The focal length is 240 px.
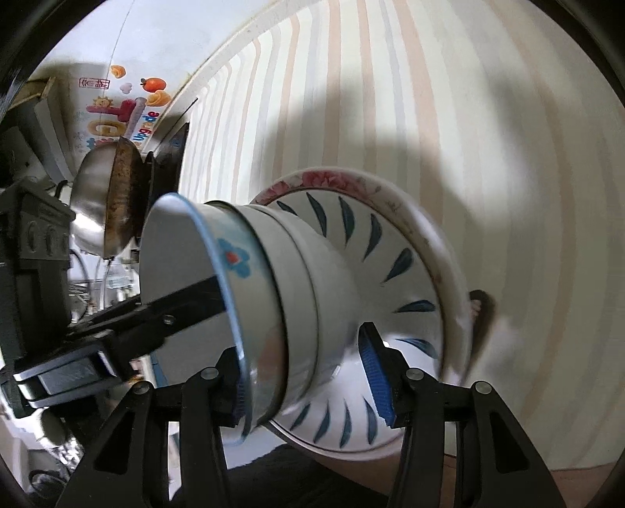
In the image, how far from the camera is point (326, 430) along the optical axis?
14.1 centimetres

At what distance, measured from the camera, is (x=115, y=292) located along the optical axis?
0.916m

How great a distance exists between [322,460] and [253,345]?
0.712 feet

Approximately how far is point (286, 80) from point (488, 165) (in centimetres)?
22.0

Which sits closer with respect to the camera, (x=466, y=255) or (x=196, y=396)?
(x=196, y=396)

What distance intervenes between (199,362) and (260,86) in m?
0.304

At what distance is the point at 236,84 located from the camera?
0.914 ft

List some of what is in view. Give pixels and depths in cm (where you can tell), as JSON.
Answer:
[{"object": "steel bowl", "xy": [106, 203]}, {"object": "dark pan", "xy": [127, 195], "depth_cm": 35.7}, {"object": "blue-leaf plate", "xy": [395, 266]}, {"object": "outermost bowl", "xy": [231, 258], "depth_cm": 7.0}, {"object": "colourful box", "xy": [117, 113]}, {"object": "pink-flowered plate", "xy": [332, 182]}]

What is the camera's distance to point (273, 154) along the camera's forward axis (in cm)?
22.2

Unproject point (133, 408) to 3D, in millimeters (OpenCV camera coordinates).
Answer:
(-57, 47, 52)

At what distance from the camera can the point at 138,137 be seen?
0.538 m

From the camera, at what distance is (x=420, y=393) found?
0.213 ft

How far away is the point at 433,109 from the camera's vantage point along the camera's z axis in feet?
0.400

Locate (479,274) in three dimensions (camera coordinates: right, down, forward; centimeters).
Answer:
(9.6, 0.6, 11.4)

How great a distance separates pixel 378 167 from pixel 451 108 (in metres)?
0.069

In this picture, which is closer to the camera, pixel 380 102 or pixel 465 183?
pixel 465 183

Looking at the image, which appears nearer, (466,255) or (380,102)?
(466,255)

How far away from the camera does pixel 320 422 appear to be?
0.481 feet
